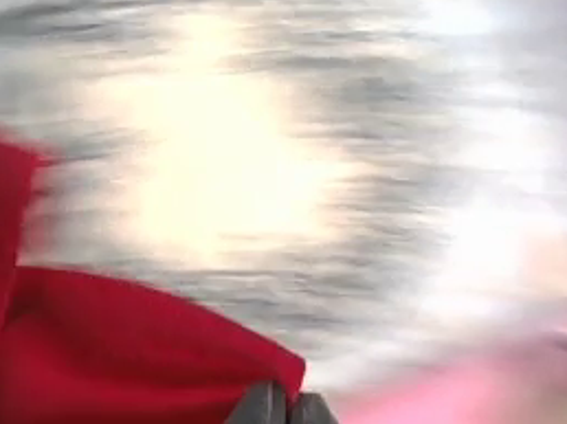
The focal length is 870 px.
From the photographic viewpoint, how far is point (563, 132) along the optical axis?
591mm

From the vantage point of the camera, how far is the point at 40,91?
1.374 feet

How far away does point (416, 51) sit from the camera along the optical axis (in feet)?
1.803

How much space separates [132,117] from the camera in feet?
1.445

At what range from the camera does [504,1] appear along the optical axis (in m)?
0.580
